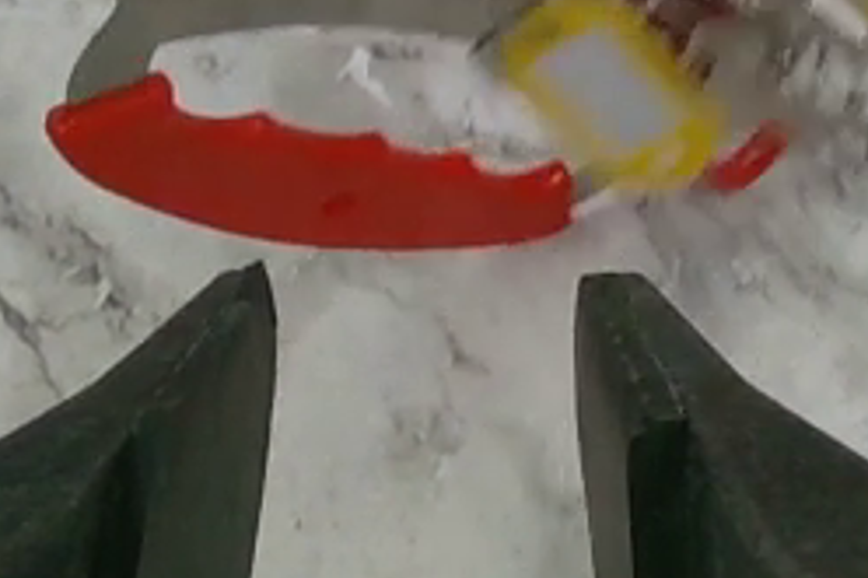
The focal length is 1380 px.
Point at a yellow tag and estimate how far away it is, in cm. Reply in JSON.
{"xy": [600, 75], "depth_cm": 21.7}
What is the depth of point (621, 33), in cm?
21.3
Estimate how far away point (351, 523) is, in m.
0.277
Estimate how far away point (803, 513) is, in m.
0.082
